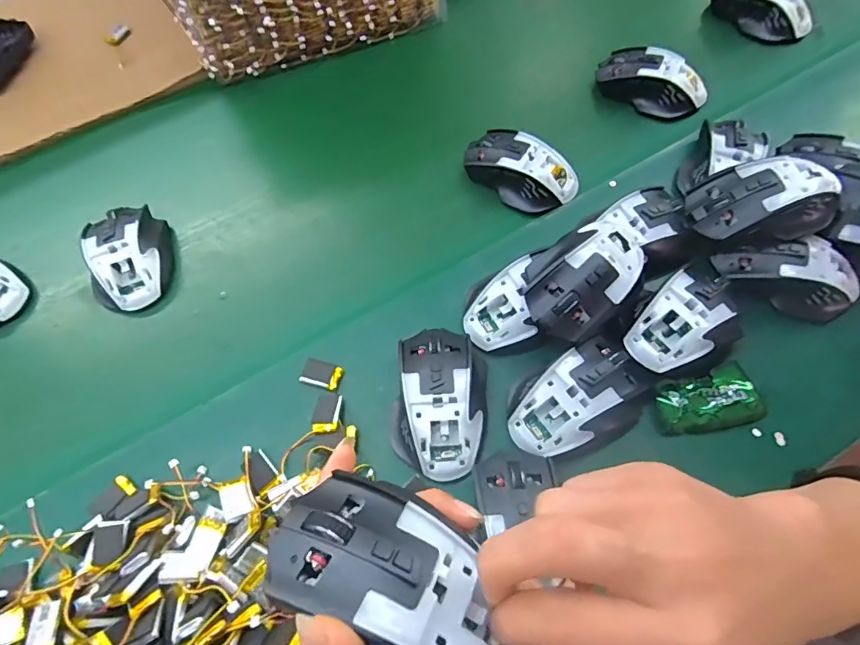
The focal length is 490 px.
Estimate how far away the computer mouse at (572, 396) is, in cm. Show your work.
Edge pixels: (518, 447), (636, 363)
True span ≈ 11.1 cm
Span in the image = √((636 − 518)² + (447 − 363)²) = 145 px
Distance from the camera = focal length × true span ÷ span in the image = 490 × 11.1 ÷ 145 = 37.5 cm
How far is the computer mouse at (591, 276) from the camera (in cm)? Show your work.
Edge pixels: (620, 233), (542, 332)
True span ≈ 9.9 cm
Span in the image = √((620 − 542)² + (332 − 233)²) = 126 px
Distance from the camera = focal length × true span ÷ span in the image = 490 × 9.9 ÷ 126 = 38.5 cm
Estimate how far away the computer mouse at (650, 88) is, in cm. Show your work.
Edge pixels: (606, 58), (704, 105)
True span ≈ 11.9 cm
Span in the image = √((704 − 606)² + (105 − 58)²) = 109 px
Distance from the camera = focal length × true span ÷ span in the image = 490 × 11.9 ÷ 109 = 53.5 cm
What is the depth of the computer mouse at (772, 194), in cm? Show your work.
Edge pixels: (683, 204), (841, 193)
True span ≈ 13.1 cm
Span in the image = √((841 − 683)² + (204 − 193)²) = 158 px
Distance from the camera = focal length × true span ÷ span in the image = 490 × 13.1 ÷ 158 = 40.6 cm
